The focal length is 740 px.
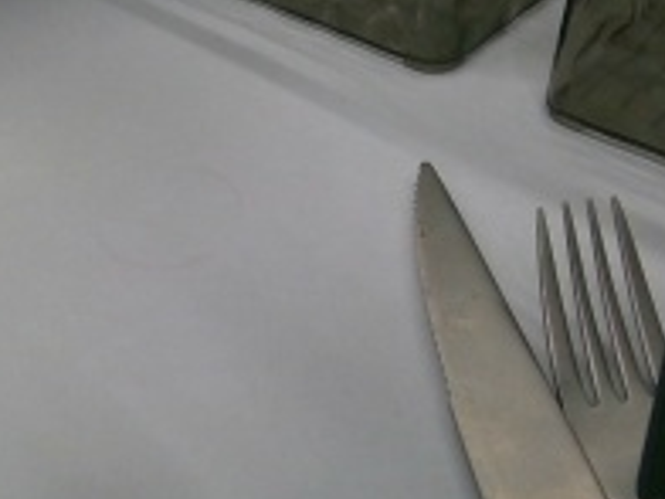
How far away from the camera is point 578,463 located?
0.142 m

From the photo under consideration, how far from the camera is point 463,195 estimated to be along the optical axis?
0.196 metres

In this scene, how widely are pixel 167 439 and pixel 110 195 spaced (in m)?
0.081

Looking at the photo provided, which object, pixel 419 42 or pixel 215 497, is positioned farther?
pixel 419 42

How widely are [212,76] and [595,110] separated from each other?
0.368 feet

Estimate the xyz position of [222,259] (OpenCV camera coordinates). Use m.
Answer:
(-0.028, 0.003, 0.182)

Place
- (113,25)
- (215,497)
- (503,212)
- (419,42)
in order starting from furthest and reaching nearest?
1. (113,25)
2. (419,42)
3. (503,212)
4. (215,497)

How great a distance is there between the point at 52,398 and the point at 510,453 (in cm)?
9.5

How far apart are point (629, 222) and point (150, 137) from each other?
0.130 metres

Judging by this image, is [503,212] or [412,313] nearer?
[412,313]

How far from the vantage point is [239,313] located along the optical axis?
0.559 feet

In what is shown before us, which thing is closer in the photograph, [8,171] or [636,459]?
[636,459]

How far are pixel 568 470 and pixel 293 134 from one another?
11.8cm

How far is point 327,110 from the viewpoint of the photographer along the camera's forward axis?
22.3cm

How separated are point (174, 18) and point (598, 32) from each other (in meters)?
0.142

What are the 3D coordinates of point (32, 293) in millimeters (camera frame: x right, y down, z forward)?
(-75, 11, 176)

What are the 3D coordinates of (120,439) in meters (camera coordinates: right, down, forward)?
(-0.044, 0.040, 0.148)

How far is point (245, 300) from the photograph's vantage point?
0.173 meters

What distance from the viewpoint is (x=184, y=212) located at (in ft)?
0.638

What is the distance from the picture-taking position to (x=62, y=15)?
0.888 ft

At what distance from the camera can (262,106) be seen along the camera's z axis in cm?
22.5

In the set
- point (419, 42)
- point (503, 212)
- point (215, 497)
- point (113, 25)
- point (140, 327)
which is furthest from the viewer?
point (113, 25)

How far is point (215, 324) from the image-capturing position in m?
0.168
